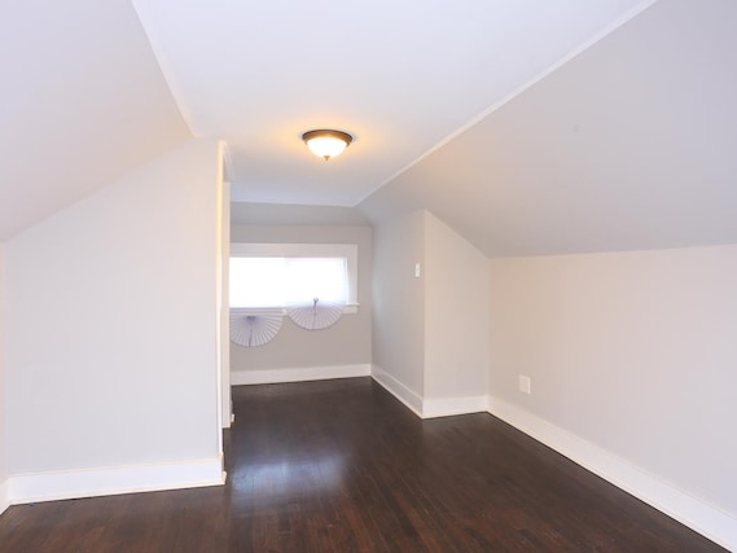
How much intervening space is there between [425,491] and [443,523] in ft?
1.07

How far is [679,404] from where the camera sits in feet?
7.66

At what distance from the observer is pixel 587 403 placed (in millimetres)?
2935

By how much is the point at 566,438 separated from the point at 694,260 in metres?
1.47

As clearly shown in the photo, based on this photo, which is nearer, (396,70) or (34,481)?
(396,70)

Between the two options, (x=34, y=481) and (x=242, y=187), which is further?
(x=242, y=187)

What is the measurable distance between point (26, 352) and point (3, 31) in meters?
1.89

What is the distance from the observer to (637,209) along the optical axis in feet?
7.27

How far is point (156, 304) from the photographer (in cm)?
260

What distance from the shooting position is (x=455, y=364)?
398cm

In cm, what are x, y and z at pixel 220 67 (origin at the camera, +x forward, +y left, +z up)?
(184, 59, 84)

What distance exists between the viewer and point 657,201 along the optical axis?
209cm

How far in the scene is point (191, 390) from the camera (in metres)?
2.64

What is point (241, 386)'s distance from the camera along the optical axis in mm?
4869

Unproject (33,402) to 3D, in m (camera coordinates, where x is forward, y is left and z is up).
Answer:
(2.47, 1.81, -0.68)

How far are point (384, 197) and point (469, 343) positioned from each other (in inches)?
60.3

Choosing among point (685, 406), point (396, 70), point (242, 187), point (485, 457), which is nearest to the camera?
point (396, 70)

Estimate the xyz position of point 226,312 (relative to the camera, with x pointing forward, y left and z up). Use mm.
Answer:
(3468, 1083, -276)

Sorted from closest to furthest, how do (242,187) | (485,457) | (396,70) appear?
(396,70) < (485,457) < (242,187)

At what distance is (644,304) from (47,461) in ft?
11.1

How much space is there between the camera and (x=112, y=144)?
2128 millimetres

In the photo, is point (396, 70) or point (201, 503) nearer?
point (396, 70)

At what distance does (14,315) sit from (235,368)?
2668 mm
